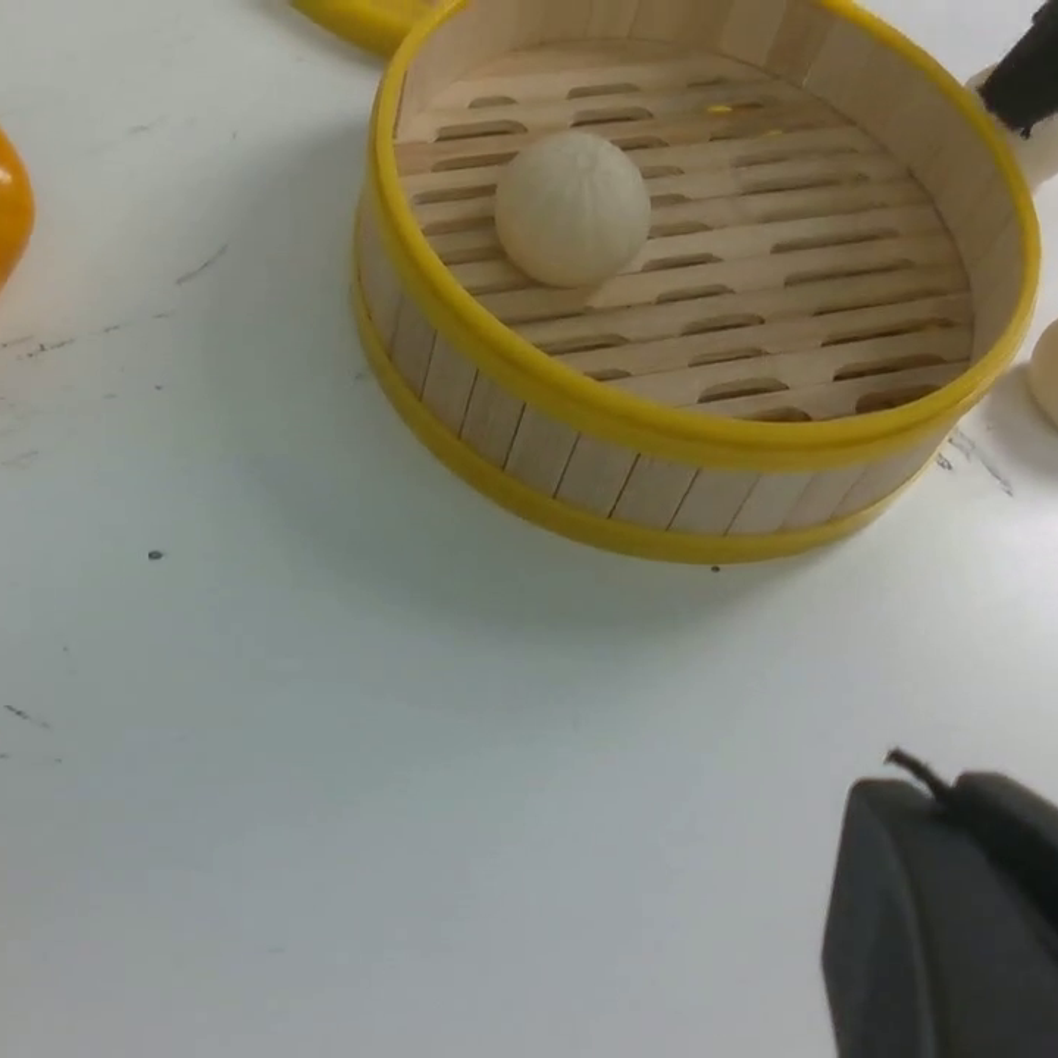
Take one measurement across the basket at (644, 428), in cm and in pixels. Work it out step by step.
Physical size ≈ 21.4 cm
Opposite edges: (356, 282), (1038, 282)
Size in pixels = 1038 − 356 = 682 px
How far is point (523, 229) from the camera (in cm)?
41.5
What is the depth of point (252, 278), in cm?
46.2
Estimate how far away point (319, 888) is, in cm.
35.1
